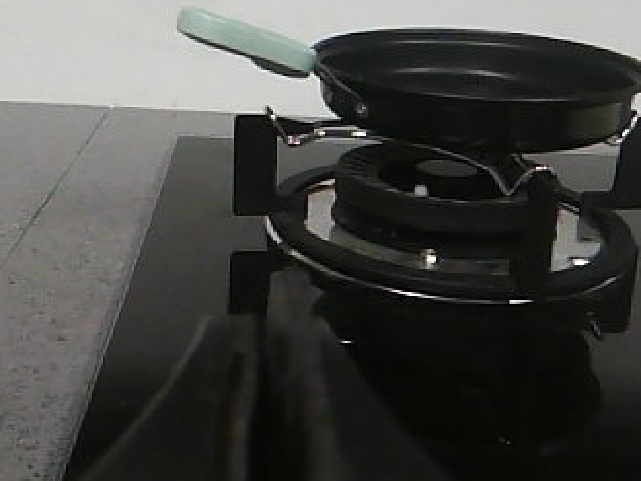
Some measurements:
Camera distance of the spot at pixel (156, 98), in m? 0.731 m, roughly.
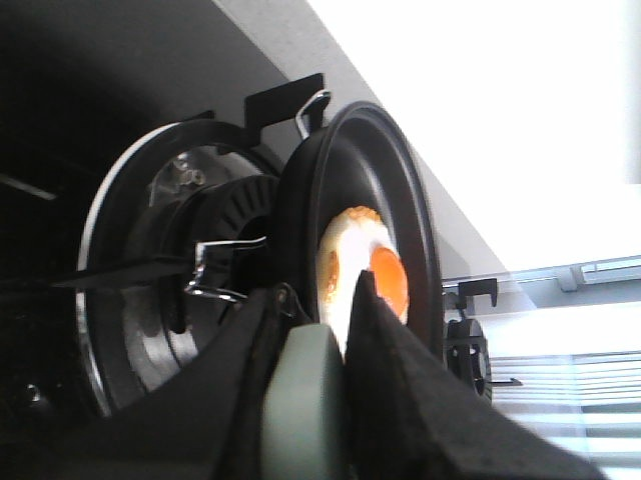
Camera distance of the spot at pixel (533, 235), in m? 0.984 m, roughly.
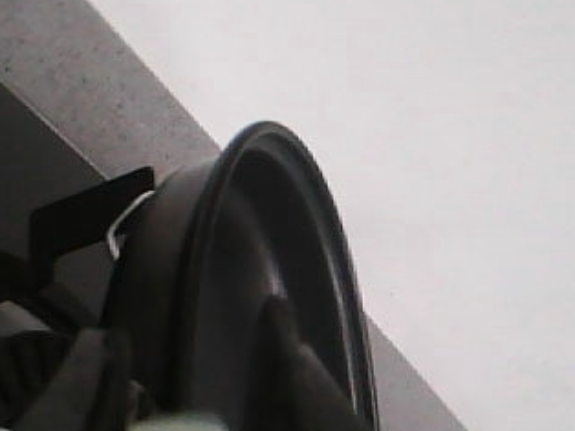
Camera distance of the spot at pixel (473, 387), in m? 0.773 m, roughly.
